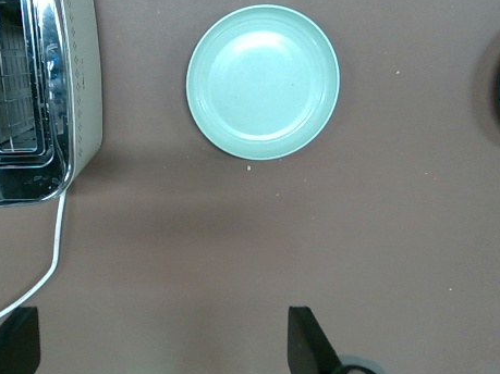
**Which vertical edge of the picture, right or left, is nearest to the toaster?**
left

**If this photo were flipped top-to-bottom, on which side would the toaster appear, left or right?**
left

